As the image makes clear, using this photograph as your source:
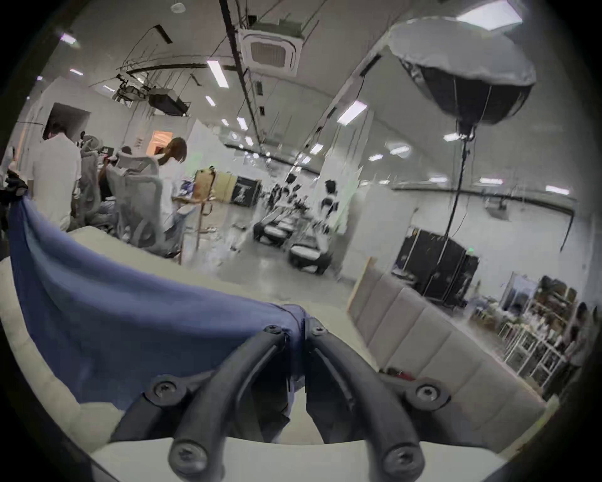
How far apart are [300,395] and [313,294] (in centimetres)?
180.8

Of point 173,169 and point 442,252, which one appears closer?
point 173,169

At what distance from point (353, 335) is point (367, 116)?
6.651 m

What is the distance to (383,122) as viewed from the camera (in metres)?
5.095

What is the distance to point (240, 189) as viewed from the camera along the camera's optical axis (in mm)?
6699

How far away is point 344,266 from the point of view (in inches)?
117.73

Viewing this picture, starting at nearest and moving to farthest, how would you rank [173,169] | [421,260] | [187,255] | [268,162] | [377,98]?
[173,169] → [187,255] → [421,260] → [377,98] → [268,162]

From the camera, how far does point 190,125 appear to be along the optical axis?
4.843 metres

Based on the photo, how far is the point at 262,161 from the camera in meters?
7.117

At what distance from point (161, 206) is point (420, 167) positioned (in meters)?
8.797

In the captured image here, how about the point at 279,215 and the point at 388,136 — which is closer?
the point at 279,215

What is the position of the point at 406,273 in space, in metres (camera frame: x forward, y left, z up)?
(3.601, -2.417, -0.730)

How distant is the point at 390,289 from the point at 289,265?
2.289m

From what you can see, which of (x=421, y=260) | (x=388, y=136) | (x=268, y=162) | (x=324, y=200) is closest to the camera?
(x=324, y=200)

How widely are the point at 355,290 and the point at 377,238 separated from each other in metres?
2.129

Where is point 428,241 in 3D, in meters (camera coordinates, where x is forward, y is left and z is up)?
(3.338, -2.834, -0.004)

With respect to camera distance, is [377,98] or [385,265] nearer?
[385,265]

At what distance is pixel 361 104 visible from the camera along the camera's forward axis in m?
2.749

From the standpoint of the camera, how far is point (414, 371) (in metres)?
0.443

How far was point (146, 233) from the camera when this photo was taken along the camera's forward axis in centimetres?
90.4

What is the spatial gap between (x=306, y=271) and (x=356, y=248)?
0.937 m

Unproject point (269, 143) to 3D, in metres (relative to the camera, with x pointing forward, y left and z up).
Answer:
(7.340, 1.464, 4.483)

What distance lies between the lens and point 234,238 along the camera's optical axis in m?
3.256
